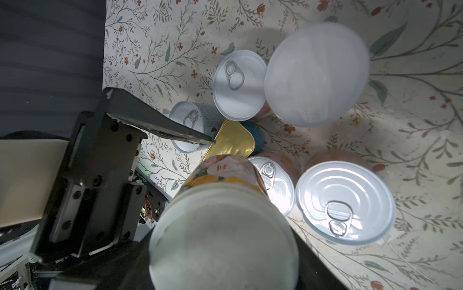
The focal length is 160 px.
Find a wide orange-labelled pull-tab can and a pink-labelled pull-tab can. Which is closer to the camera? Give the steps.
Wide orange-labelled pull-tab can: at (346, 203), depth ≈ 14.8 cm
Pink-labelled pull-tab can: at (273, 186), depth ≈ 18.4 cm
Compare the depths: 14.8 < 18.4
Closer: wide orange-labelled pull-tab can
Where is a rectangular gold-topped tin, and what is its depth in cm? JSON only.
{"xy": [232, 140], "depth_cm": 21.9}
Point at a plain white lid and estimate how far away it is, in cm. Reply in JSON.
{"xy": [317, 72], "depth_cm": 12.7}
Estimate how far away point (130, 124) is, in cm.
14.0
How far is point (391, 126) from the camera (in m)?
0.170
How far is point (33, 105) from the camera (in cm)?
44.1
